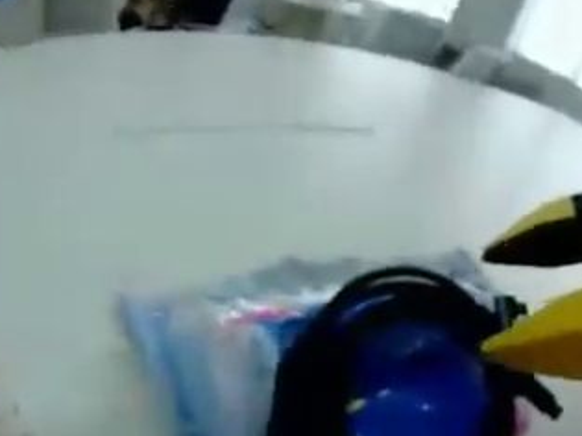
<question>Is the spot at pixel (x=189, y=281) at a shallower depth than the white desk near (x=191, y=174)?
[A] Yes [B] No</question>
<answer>A</answer>
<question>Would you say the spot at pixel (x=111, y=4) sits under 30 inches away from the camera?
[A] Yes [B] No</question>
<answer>B</answer>
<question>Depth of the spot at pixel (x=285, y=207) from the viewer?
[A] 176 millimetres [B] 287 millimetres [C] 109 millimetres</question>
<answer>B</answer>
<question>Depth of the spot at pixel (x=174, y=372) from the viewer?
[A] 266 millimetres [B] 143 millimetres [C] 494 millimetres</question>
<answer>B</answer>
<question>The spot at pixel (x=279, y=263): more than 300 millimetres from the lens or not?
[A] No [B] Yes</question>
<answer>A</answer>
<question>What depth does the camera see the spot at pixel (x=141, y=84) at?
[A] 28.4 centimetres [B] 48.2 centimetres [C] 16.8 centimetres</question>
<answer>B</answer>
